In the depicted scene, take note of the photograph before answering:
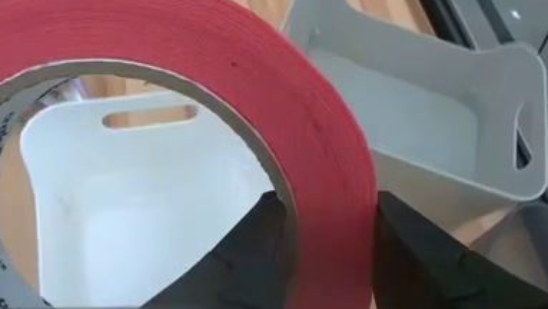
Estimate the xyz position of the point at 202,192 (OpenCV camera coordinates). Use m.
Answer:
(-0.049, 0.026, 0.324)

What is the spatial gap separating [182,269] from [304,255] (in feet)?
0.714

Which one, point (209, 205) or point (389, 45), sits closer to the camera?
point (209, 205)

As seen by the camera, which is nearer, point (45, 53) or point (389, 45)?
point (45, 53)

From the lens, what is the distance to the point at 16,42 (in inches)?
3.50

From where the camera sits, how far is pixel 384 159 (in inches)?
11.22

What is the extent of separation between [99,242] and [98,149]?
0.197ft

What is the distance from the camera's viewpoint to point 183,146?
31.3 centimetres

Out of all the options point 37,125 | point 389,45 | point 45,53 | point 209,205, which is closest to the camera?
point 45,53

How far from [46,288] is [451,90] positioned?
0.339 m

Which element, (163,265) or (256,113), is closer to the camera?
(256,113)

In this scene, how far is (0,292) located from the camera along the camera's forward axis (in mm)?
116

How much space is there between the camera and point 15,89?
9.2 centimetres

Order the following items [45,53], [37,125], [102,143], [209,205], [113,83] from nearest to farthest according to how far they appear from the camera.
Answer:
[45,53] → [37,125] → [102,143] → [209,205] → [113,83]

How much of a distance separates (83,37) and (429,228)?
0.075 metres

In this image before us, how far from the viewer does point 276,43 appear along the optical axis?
0.295 feet

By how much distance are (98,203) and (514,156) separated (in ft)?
0.963

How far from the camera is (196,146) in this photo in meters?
0.315

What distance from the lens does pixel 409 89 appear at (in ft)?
1.335

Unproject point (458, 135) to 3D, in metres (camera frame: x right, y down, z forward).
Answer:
(0.158, -0.017, 0.393)

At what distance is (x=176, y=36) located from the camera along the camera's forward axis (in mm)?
89

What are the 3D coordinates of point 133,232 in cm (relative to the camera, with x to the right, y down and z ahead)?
(-9.0, 5.0, 30.3)
